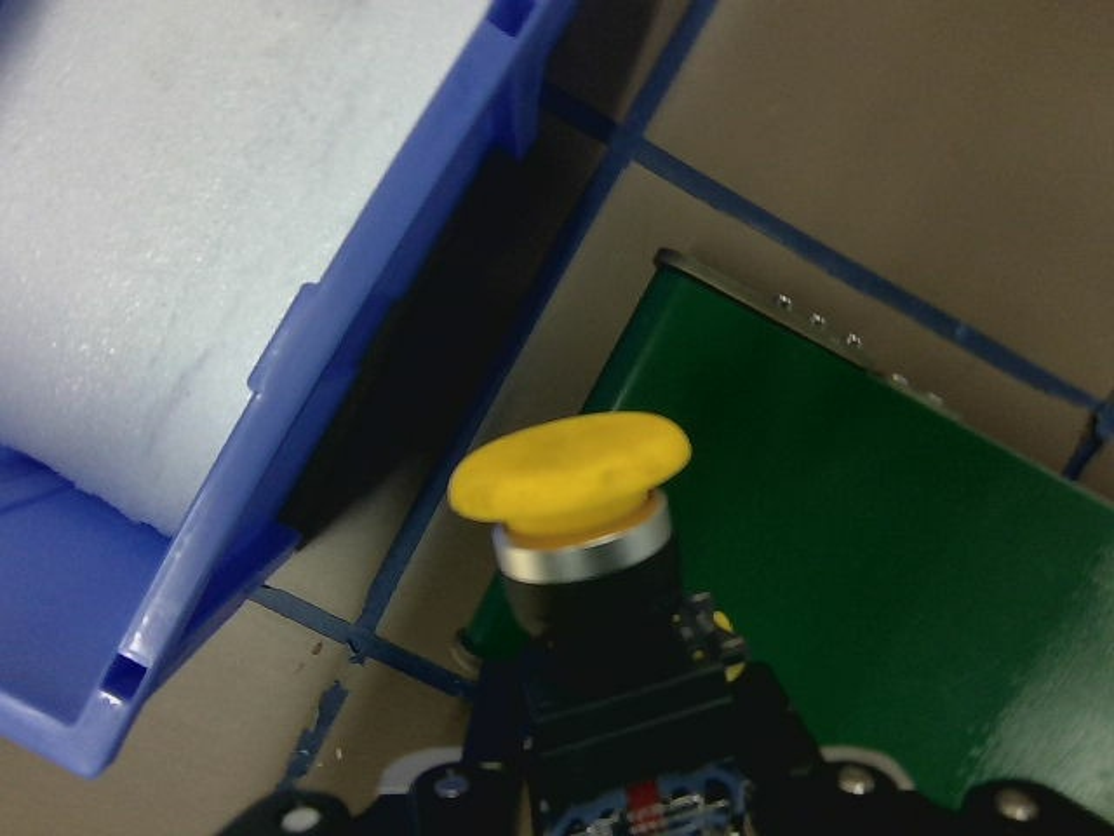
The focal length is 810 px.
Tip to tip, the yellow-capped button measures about 1.7 inches.
